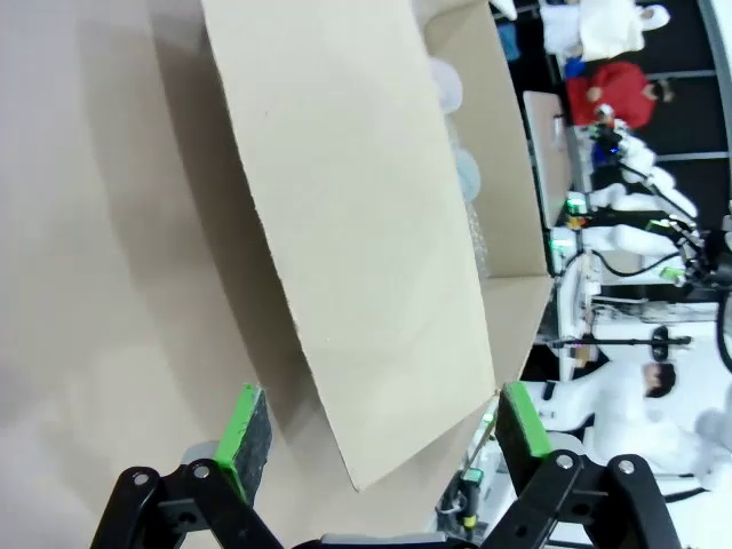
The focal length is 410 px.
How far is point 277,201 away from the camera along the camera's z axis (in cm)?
18.7

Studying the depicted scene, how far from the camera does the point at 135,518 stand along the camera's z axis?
0.073m

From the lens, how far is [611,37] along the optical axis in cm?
203.8

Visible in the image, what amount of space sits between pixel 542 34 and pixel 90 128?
287.5 centimetres

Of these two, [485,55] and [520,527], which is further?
[485,55]

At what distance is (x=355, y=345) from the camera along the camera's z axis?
0.218 m

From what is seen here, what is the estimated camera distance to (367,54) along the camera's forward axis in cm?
20.5

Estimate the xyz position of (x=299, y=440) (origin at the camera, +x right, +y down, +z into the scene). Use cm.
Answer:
(-4.6, 11.0, 26.8)

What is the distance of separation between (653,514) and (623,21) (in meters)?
3.051

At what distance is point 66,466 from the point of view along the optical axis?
14.0 centimetres

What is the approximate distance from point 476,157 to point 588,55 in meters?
2.522

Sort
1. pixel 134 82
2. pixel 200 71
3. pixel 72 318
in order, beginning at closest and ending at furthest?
1. pixel 72 318
2. pixel 134 82
3. pixel 200 71

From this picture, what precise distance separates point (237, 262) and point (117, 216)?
7.8 centimetres

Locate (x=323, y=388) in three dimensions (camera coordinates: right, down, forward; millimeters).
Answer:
(-22, 56, 210)

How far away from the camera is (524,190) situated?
464 mm

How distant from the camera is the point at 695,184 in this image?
342.1 cm

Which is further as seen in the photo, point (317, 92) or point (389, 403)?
point (389, 403)

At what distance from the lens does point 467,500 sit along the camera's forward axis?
81.4 centimetres

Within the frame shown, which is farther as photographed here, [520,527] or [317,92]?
[317,92]

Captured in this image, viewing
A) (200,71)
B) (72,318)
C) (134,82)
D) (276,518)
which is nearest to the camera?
(72,318)

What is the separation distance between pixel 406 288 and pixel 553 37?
2.795 m

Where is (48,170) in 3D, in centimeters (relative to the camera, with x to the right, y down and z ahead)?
(-14.3, -5.0, 14.4)

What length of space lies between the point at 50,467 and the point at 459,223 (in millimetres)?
259
